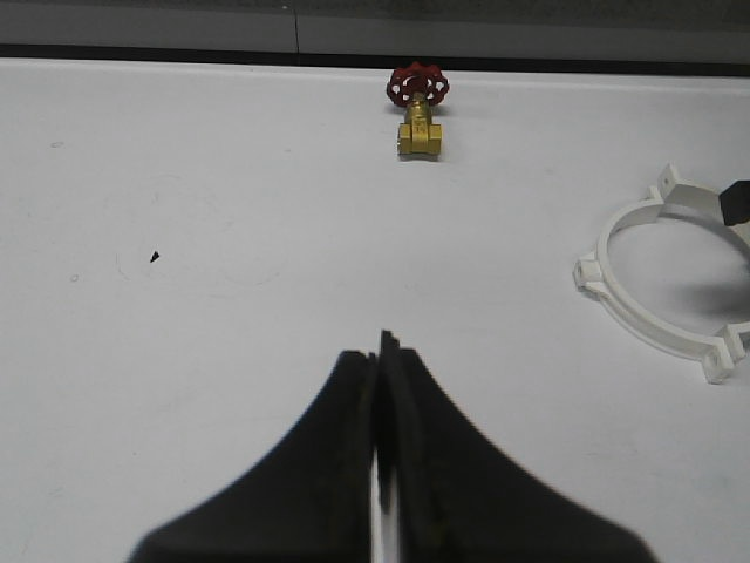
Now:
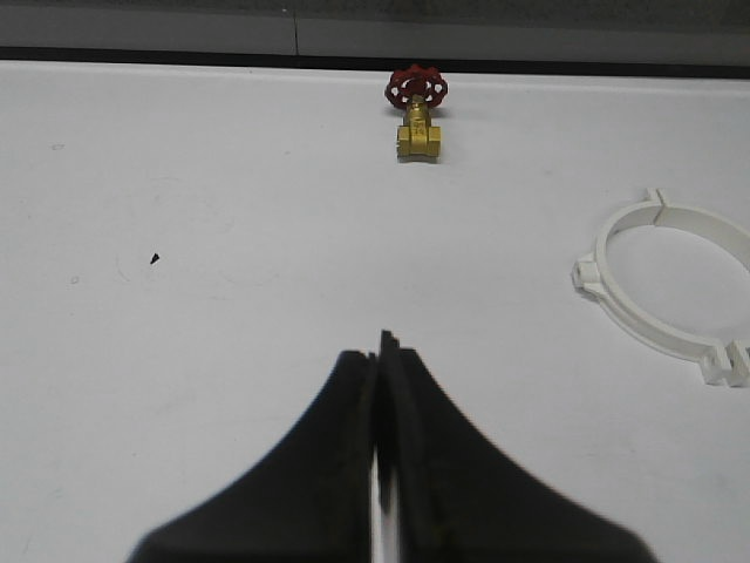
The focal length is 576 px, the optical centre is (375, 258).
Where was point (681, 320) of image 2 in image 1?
[683, 319]
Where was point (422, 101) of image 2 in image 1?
[423, 99]
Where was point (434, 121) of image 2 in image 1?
[435, 119]
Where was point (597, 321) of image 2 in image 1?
[598, 320]
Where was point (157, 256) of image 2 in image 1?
[157, 254]
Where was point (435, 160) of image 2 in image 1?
[436, 158]
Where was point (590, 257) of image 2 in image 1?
[591, 256]
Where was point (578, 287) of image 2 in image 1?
[579, 286]
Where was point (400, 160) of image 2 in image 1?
[400, 158]
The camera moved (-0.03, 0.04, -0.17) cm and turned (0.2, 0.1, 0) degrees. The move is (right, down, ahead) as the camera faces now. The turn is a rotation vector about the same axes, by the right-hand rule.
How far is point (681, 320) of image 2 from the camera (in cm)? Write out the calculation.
Same point in image 1: (683, 319)
Lens distortion: small
Corrected for the turn = (683, 319) rotated by (-0.2, -0.1, 0) degrees = (682, 321)
Disparity in x = 682 - 681 = 1 px, too small to triangulate
Depth by eye ≈ 38.9 cm
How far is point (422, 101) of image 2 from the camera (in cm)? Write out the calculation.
Same point in image 1: (423, 99)
Lens distortion: small
Corrected for the turn = (423, 99) rotated by (-0.2, -0.1, 0) degrees = (422, 101)
Disparity in x = 422 - 422 = 0 px, too small to triangulate
Depth by eye ≈ 48.0 cm
